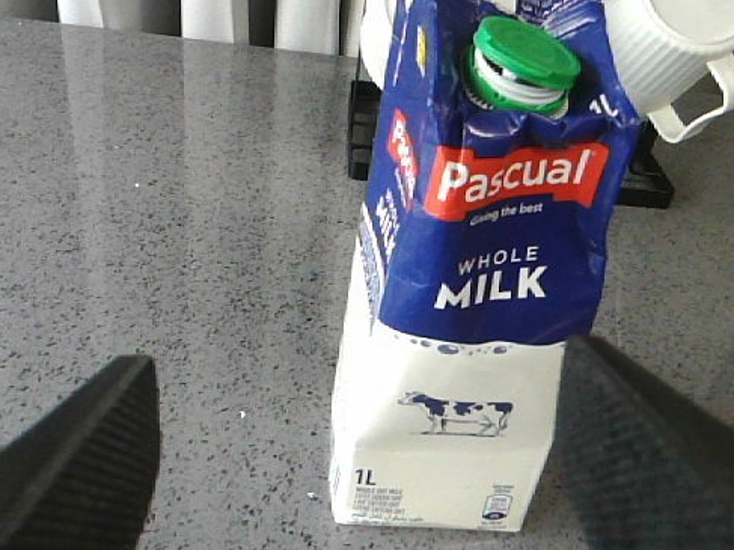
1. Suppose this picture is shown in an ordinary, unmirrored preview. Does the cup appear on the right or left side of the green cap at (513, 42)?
Right
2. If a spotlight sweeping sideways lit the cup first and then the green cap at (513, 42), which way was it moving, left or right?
Left
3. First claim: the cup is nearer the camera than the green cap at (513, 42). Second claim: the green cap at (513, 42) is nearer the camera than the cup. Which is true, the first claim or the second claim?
The second claim
